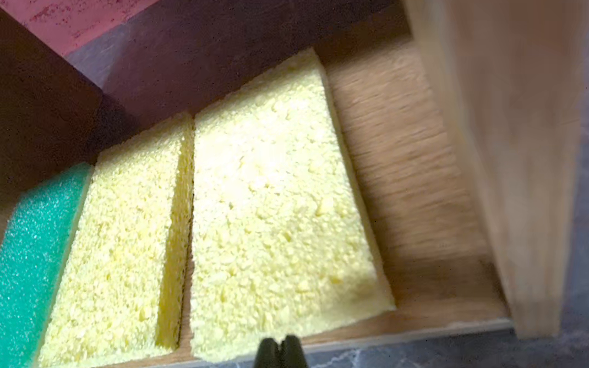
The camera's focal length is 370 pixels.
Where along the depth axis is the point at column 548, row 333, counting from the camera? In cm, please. 12.1 centimeters.
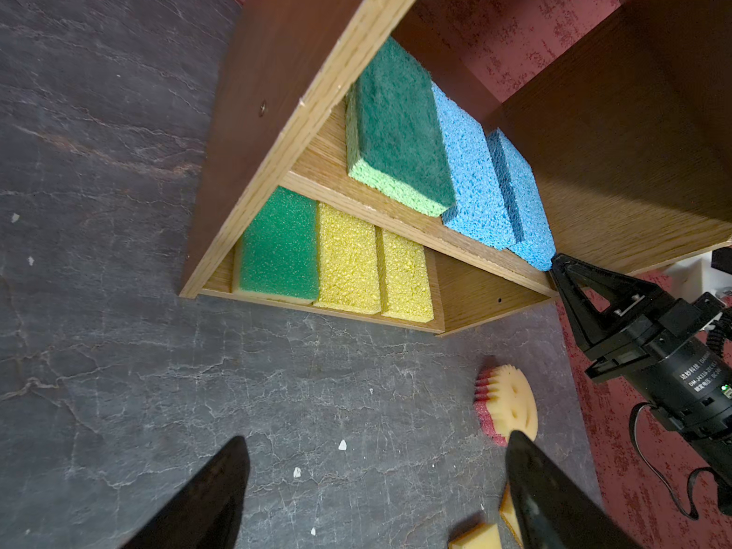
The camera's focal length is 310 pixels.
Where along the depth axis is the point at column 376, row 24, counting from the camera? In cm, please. 9.2 centimeters.
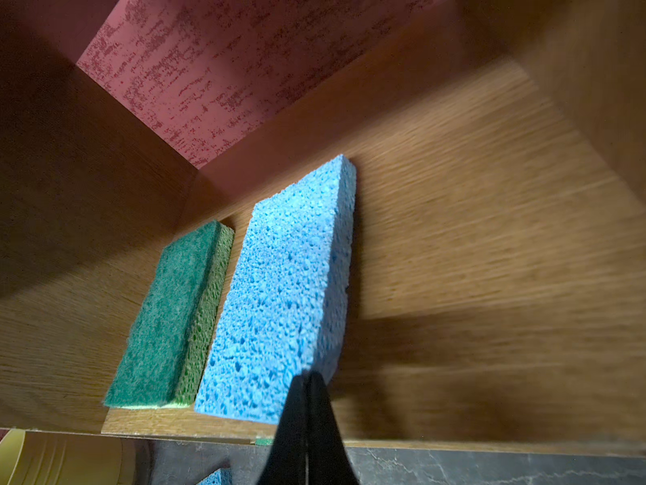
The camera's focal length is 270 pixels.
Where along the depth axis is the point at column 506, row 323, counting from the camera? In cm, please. 9.5 centimeters.
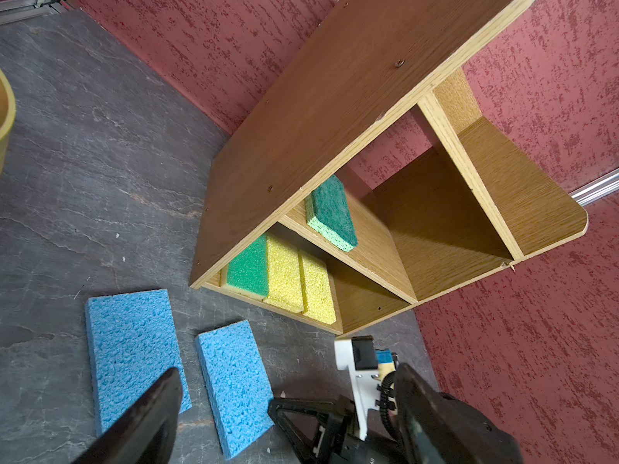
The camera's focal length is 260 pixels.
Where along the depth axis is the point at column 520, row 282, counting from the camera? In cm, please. 83.2 centimeters.
